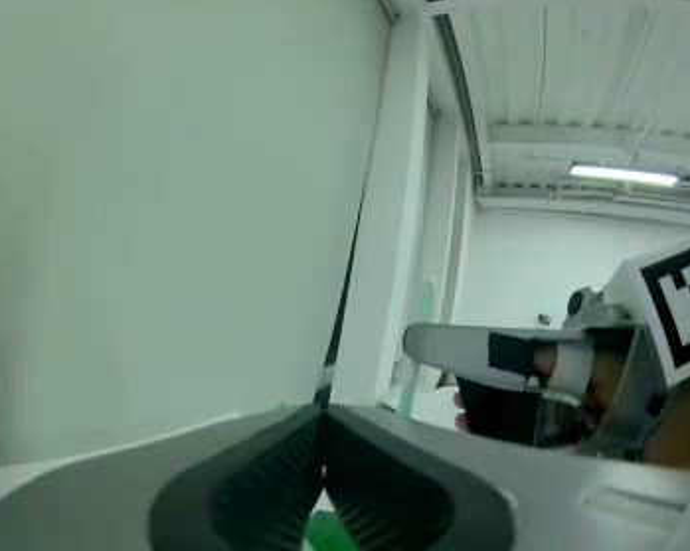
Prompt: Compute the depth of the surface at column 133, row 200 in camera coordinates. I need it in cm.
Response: Approximately 45.4 cm.

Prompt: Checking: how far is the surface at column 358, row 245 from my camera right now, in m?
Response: Approximately 1.304 m.

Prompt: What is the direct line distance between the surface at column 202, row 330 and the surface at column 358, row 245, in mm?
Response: Approximately 808 mm.

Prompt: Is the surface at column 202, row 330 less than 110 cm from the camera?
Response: Yes.

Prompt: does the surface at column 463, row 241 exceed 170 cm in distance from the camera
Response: Yes.

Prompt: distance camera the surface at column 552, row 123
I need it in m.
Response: Approximately 2.455 m.

